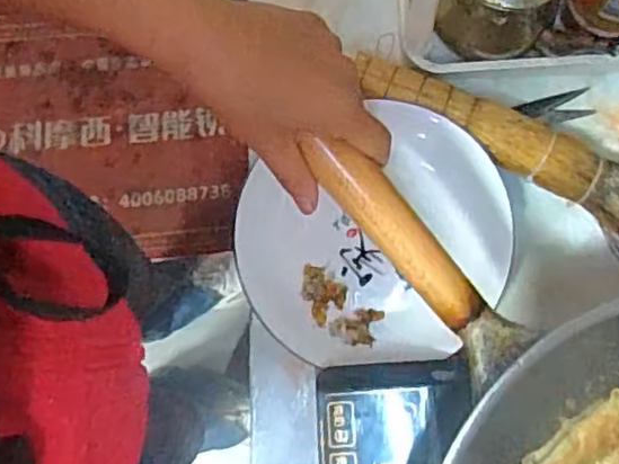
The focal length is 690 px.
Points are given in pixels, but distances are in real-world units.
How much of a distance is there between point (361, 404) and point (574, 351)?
0.455ft

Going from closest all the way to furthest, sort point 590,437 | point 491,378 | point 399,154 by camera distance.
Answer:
point 491,378 → point 590,437 → point 399,154

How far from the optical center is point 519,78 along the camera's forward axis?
21.03 inches

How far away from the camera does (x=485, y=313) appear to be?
37.4cm

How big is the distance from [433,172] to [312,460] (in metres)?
0.220

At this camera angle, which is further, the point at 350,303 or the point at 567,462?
the point at 350,303

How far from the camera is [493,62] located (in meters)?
0.498

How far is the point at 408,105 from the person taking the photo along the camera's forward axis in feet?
1.599

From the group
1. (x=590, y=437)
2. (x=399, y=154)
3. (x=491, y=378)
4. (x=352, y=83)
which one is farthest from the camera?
(x=399, y=154)

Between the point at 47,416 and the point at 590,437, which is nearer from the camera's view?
the point at 47,416

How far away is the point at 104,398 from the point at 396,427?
0.182 metres

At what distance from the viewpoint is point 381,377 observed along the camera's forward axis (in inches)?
18.22

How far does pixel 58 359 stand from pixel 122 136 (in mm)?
1008

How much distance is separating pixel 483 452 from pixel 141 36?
11.86 inches

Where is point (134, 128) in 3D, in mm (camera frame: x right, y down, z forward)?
(-321, -196, 1315)

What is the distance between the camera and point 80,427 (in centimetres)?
37.5

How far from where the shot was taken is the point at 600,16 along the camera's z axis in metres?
0.477

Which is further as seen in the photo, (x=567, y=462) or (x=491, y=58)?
(x=491, y=58)

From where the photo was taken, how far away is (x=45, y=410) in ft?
1.172

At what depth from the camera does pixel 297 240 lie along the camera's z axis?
51.2 centimetres

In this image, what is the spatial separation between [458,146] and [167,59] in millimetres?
234

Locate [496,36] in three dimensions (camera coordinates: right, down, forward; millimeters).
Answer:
(137, -143, 485)

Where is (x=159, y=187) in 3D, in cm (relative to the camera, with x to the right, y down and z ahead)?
(-27.1, -8.6, 130.4)
